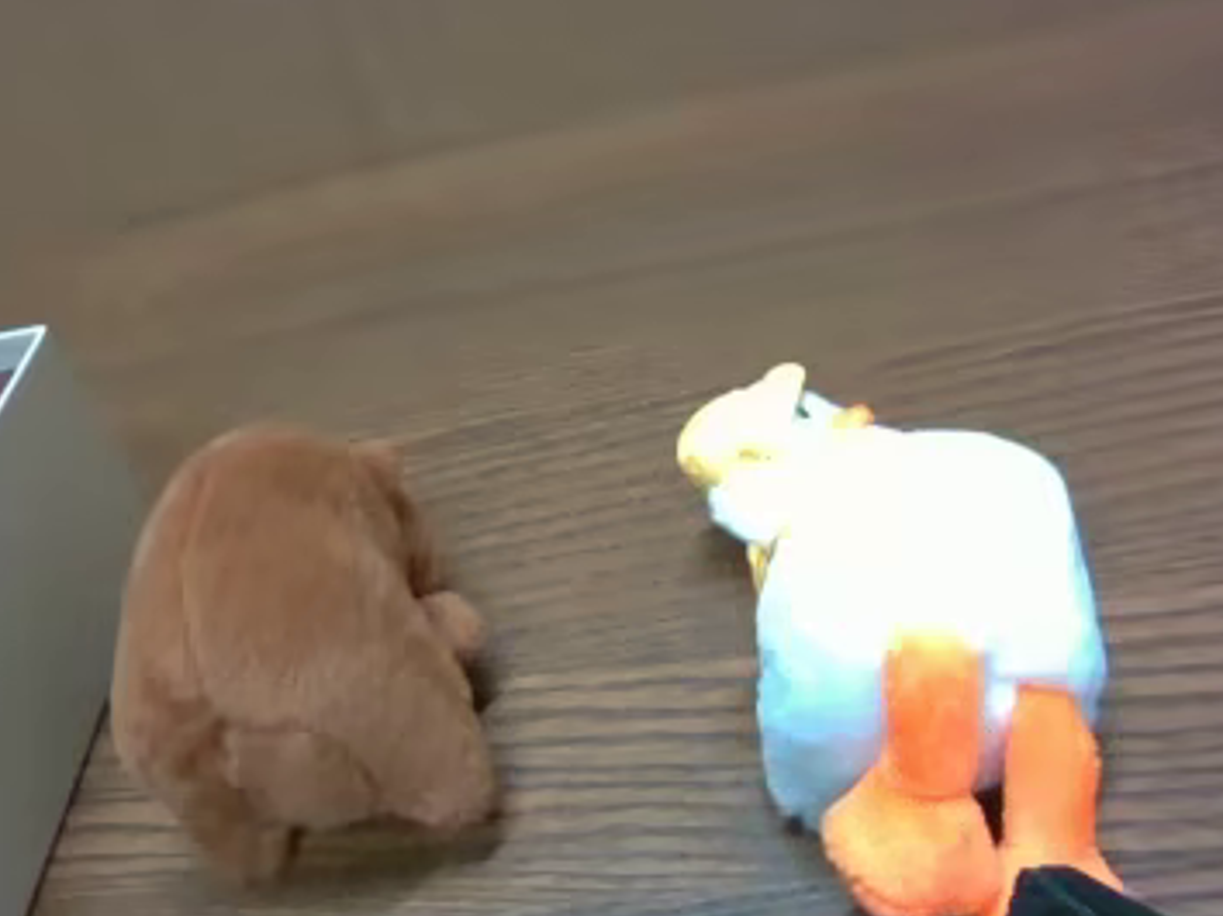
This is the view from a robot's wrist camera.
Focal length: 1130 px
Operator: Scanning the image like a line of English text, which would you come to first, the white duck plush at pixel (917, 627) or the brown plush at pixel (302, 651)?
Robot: The brown plush.
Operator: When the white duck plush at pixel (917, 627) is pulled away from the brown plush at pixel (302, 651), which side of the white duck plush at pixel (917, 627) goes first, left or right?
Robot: Right.
